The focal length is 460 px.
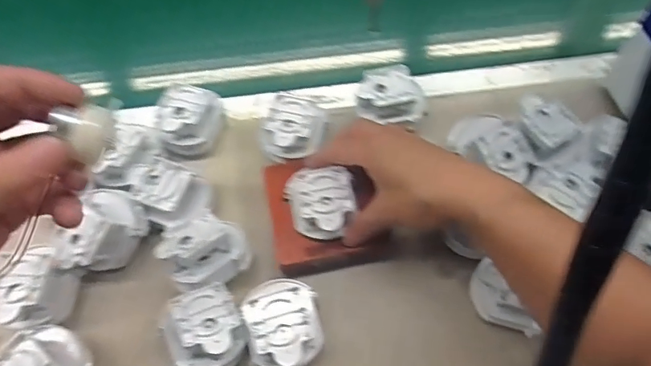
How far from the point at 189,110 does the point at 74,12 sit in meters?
0.599

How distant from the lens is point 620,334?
0.258 metres

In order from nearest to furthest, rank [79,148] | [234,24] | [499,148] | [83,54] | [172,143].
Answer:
1. [79,148]
2. [499,148]
3. [172,143]
4. [83,54]
5. [234,24]

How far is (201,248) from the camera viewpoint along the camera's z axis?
37.0cm

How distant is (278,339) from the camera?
346mm

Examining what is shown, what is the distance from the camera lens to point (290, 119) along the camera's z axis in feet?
1.430

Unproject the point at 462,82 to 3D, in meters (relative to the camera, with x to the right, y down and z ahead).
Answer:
(0.153, -0.112, 0.511)

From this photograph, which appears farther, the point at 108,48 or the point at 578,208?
the point at 108,48

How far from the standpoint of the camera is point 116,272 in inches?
16.45

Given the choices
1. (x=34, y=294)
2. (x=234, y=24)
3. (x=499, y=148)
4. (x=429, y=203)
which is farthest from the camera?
(x=234, y=24)

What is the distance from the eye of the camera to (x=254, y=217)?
0.454 m

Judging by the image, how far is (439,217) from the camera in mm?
320

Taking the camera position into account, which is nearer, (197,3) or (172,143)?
(172,143)

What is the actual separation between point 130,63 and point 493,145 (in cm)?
85.4

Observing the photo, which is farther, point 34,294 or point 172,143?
point 172,143

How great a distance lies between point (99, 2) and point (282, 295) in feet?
2.511

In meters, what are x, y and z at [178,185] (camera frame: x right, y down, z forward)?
(-0.128, 0.002, 0.401)

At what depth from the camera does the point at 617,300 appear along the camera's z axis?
0.263 metres

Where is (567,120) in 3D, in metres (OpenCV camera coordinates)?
(0.232, -0.060, 0.441)

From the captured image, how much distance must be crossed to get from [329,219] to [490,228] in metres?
0.131

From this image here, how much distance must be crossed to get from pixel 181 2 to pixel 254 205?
69.7cm

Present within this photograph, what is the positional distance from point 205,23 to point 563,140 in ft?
2.740

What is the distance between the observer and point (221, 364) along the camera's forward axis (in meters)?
0.353
